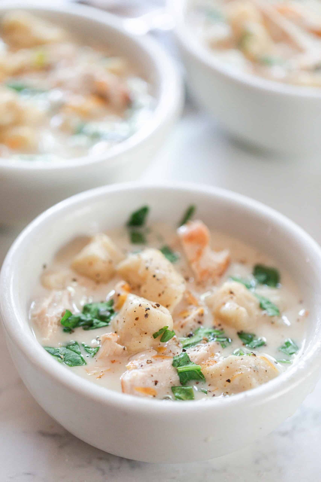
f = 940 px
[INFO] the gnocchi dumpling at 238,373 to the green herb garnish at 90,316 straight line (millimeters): 70
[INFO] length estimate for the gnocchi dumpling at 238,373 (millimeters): 27
